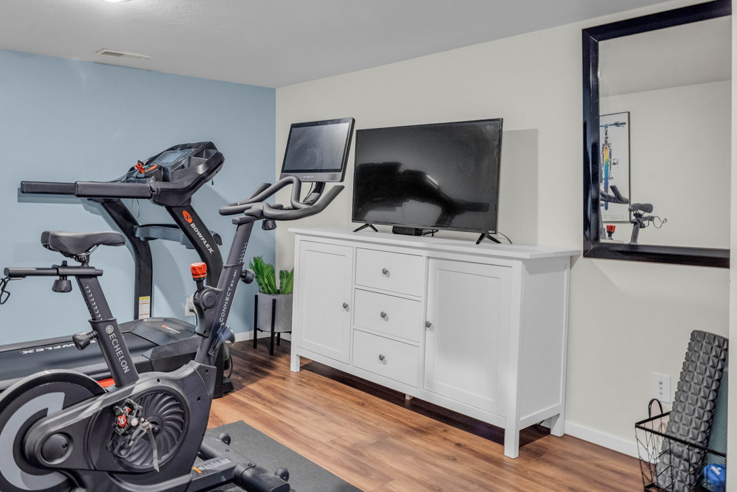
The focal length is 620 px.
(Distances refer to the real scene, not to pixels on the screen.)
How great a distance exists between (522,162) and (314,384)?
182 centimetres

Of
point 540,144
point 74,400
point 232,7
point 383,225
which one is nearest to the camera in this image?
point 74,400

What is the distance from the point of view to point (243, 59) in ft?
12.8

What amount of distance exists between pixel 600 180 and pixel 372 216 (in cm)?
138

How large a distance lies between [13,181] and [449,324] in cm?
275

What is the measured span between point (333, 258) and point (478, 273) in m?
1.04

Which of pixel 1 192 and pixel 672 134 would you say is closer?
pixel 672 134

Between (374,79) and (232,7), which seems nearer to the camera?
(232,7)

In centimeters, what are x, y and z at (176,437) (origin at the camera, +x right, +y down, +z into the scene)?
(-74, 72, 234)

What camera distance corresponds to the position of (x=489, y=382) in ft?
10.3

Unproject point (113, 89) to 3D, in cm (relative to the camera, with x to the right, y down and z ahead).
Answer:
(-176, -108, 402)

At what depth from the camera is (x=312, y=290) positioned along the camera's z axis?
13.2ft

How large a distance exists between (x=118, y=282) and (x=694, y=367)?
3.31 meters

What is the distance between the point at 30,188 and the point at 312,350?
6.70 feet

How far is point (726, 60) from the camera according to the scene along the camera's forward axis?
2.67 meters

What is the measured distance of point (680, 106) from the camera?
9.17 feet

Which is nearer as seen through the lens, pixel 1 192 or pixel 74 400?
pixel 74 400

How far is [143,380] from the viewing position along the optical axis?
88.2 inches

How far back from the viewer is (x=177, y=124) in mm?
4361

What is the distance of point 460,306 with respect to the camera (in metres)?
3.23

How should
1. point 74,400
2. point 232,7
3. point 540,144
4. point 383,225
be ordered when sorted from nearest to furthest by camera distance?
point 74,400 → point 232,7 → point 540,144 → point 383,225

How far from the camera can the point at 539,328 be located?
10.3 ft

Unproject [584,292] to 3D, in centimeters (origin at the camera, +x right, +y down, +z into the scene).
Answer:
(104, 22, 324)
